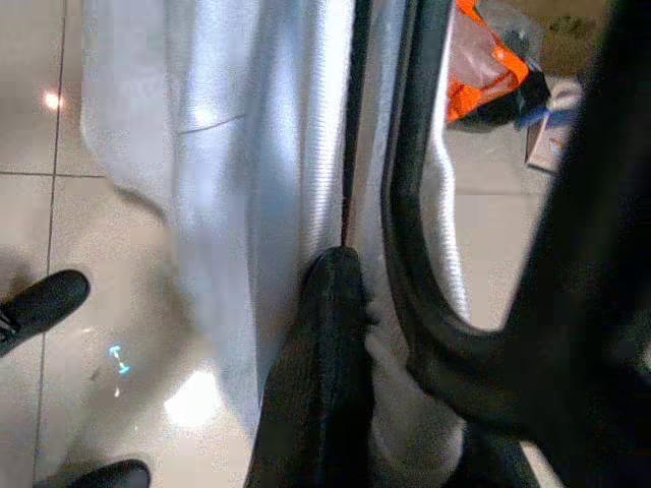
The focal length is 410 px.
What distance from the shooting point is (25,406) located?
1.923 feet

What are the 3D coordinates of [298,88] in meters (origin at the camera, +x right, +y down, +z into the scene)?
(-0.005, -0.031, 0.084)

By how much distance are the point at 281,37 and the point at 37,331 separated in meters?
0.69

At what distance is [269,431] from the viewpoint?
63 mm

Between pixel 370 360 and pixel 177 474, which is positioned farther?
pixel 177 474

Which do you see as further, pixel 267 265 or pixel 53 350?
pixel 53 350

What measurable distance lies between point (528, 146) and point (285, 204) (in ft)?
3.57

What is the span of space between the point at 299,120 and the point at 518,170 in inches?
40.71

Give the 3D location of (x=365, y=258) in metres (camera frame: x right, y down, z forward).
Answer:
(0.008, 0.004, 0.079)

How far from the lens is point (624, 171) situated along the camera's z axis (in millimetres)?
47

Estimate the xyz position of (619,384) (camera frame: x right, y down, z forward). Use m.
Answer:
(0.035, 0.017, 0.048)

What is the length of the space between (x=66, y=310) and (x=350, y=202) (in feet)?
2.21

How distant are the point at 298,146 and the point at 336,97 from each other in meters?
0.01

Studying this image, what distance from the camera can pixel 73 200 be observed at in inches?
26.34

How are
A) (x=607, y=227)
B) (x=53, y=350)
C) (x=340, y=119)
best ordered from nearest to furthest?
1. (x=607, y=227)
2. (x=340, y=119)
3. (x=53, y=350)

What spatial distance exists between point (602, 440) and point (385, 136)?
5.6cm

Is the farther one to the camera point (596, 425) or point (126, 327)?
point (126, 327)

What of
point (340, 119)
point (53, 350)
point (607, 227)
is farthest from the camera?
point (53, 350)

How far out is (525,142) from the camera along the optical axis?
3.353 ft

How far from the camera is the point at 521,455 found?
0.198ft

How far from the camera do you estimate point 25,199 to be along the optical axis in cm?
65.0

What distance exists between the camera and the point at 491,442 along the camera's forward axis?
6.0cm

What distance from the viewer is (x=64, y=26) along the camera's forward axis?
29.03 inches
